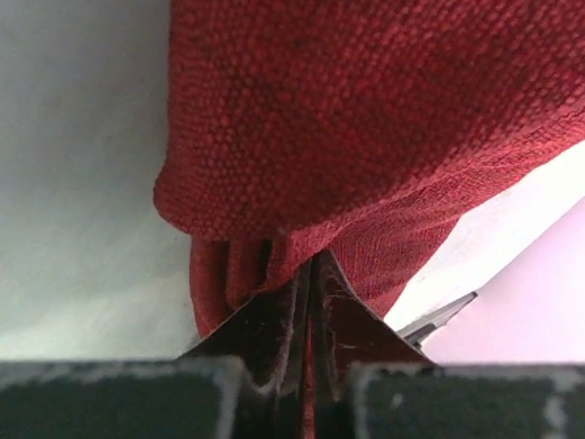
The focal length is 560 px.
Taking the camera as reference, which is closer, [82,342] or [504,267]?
[82,342]

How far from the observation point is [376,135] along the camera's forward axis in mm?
81

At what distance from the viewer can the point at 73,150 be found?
0.254 feet

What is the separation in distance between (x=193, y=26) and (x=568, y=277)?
926 millimetres

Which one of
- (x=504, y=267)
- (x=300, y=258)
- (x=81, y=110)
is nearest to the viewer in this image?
(x=81, y=110)

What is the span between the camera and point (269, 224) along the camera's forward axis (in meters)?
0.090

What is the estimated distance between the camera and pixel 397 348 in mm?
83

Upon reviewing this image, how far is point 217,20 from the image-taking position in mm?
68

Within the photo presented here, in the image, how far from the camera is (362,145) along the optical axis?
82 millimetres

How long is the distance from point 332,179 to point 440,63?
23 millimetres

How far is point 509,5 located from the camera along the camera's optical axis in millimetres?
68

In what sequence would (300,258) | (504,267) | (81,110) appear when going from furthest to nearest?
(504,267) → (300,258) → (81,110)

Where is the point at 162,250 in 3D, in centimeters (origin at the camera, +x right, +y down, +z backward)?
(-2.7, 0.6, -11.7)

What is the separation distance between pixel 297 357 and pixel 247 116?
0.111 feet

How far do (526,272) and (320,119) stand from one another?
2.995 feet

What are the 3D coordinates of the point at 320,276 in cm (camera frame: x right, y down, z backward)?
(0.6, 1.2, -11.6)

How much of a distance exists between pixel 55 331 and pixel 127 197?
3.9 centimetres

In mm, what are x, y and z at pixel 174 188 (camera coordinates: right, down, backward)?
(-19, -5, -90)

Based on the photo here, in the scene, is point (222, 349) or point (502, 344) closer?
point (222, 349)

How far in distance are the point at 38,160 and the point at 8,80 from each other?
0.048 feet

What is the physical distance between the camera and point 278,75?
73mm

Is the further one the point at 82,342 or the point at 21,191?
the point at 82,342

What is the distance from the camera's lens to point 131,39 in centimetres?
6.8
